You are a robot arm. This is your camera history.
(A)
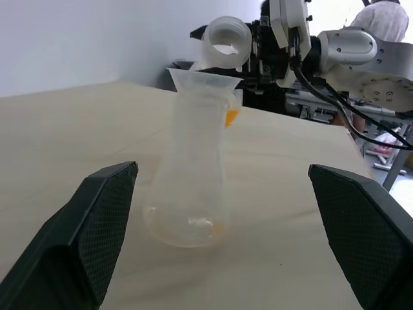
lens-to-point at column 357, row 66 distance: 25.1 centimeters
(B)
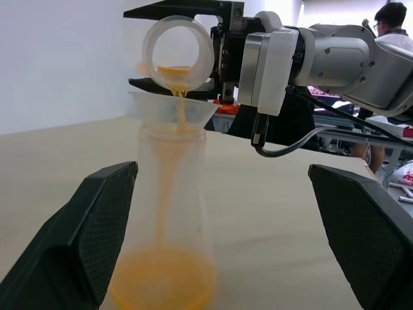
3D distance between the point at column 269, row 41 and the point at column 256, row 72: 1.9 centimeters
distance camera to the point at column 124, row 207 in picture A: 8.6 centimeters
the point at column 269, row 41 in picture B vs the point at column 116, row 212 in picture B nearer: the point at column 116, row 212 in picture B
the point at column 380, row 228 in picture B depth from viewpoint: 6.3 centimeters
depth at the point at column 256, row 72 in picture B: 15.9 centimeters
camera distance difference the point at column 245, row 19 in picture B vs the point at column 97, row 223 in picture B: 11.5 centimeters
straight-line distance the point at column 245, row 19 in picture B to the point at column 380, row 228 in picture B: 16.6 centimeters
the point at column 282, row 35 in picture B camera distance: 14.8 centimeters
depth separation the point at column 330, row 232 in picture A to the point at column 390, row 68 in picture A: 16.2 centimeters
